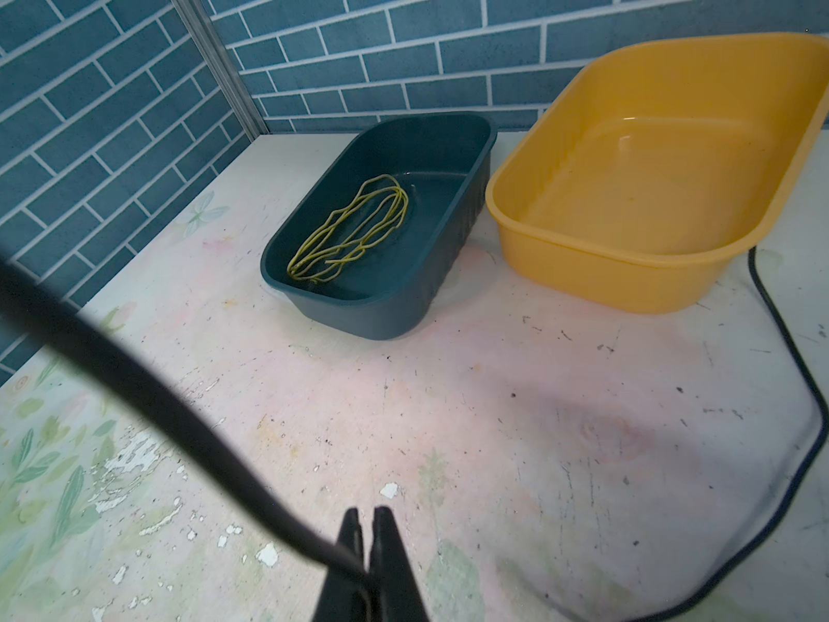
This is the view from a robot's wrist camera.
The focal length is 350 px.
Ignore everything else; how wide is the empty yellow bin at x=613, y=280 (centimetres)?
24.5

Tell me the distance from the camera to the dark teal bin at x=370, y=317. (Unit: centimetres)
27.0

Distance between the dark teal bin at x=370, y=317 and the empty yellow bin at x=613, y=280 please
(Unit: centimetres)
16.4

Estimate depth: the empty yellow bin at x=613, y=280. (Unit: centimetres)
22.8

